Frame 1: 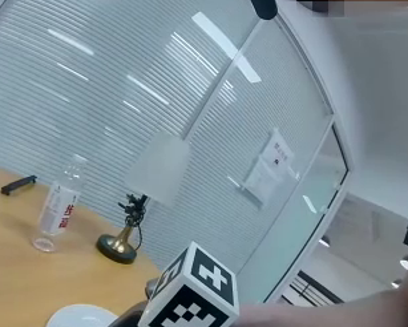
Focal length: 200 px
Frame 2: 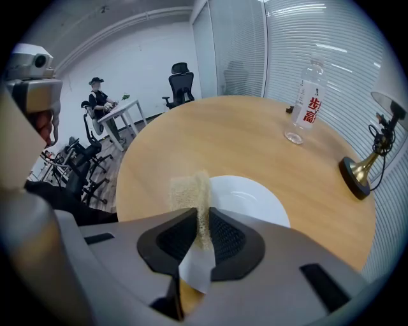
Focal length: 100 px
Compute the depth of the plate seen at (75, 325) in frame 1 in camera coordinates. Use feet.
Approx. 0.6 feet
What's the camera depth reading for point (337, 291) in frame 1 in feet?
Approx. 10.2 feet
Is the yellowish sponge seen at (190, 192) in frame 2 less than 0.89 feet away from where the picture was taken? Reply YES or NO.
YES
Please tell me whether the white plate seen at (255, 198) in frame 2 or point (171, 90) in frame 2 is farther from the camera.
Point (171, 90) in frame 2
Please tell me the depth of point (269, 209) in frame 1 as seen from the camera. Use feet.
Approx. 5.3 feet
